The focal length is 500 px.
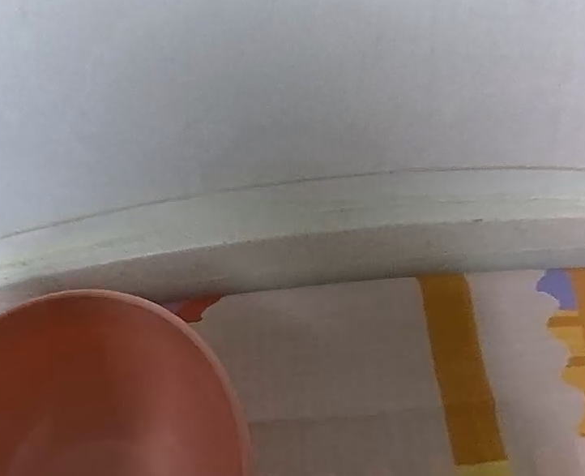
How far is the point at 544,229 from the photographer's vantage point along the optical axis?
0.781 ft

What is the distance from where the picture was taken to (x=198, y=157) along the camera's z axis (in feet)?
0.717

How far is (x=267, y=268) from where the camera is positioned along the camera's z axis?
24.2cm

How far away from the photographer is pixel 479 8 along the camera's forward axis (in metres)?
0.180

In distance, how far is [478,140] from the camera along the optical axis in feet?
0.731

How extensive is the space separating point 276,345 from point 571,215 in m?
0.169

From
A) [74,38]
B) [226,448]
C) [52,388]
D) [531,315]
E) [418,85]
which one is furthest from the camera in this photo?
[531,315]

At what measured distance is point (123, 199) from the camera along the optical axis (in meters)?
0.228

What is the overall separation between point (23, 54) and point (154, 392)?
0.144 m

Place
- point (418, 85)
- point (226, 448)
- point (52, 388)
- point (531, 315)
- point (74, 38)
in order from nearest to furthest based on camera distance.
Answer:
point (226, 448)
point (52, 388)
point (74, 38)
point (418, 85)
point (531, 315)

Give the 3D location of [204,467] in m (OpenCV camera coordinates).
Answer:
(-0.025, 0.065, 0.131)

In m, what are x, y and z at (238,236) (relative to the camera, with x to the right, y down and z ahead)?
(-0.025, -0.001, 0.235)

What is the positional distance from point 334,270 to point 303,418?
0.075 m

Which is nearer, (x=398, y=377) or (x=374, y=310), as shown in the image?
(x=398, y=377)

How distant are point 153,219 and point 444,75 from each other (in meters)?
0.149

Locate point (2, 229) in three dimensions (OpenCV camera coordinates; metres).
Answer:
(-0.147, -0.012, 0.228)

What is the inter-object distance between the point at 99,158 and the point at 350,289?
134 mm

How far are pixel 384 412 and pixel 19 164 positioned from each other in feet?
0.652

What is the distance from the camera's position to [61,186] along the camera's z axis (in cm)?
21.7

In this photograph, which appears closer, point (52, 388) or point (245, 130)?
point (52, 388)

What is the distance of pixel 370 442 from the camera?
194 millimetres

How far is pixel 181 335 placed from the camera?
13.4cm
